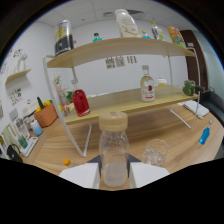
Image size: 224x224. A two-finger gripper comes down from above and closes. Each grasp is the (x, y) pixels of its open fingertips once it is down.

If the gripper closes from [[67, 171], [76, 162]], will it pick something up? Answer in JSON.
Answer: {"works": true}

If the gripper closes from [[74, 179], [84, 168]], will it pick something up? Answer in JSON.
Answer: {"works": false, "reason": "misses"}

